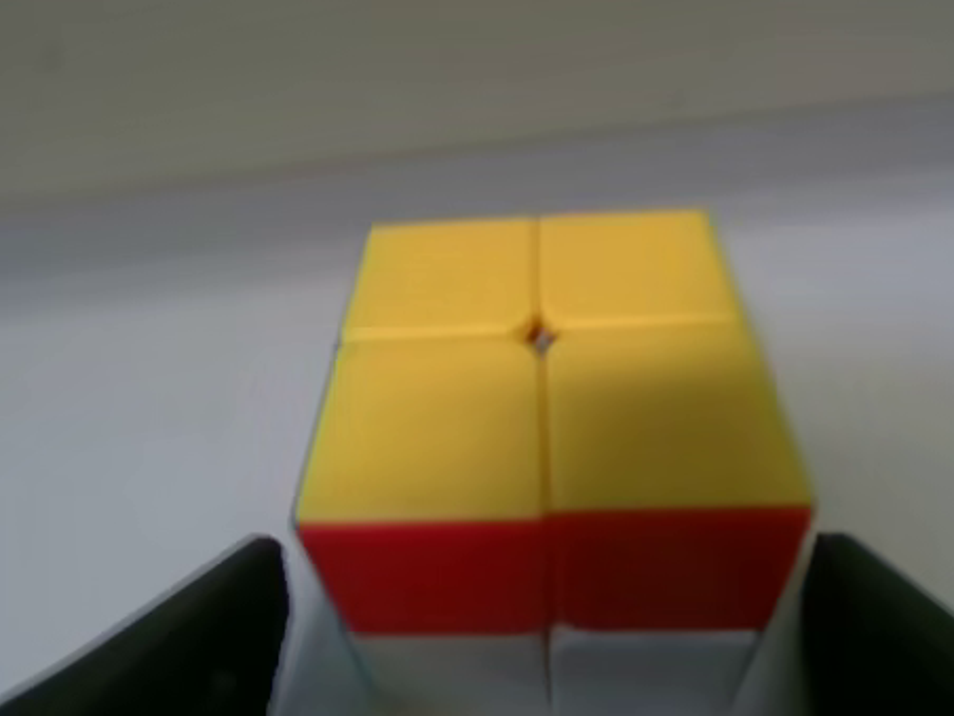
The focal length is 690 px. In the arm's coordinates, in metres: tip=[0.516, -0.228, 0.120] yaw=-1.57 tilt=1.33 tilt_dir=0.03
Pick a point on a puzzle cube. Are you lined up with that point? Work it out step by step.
Puzzle cube: pixel (558, 412)
Where the gripper would land if it went straight down: (505, 554)
Offset right in the image ≈ 0.008 m
Offset up in the image ≈ 0.006 m
Image right, in the arm's axes = (cos(yaw), sin(yaw)) = (cos(-1.57), sin(-1.57)) = (0.001, -1.000)
Image up, in the arm's axes = (-sin(yaw), cos(yaw)) = (1.000, 0.001)
Move = offset right × image right + offset up × image up = 0.008 × (0.001, -1.000) + 0.006 × (1.000, 0.001) = (0.006, -0.008) m
Goal = tip + move = (0.516, -0.228) + (0.006, -0.008) = (0.522, -0.236) m
Distance to move = √(0.006² + (-0.008)²) = 0.010 m
Lined up (within 0.02 m)? 0.010 < 0.02, so yes
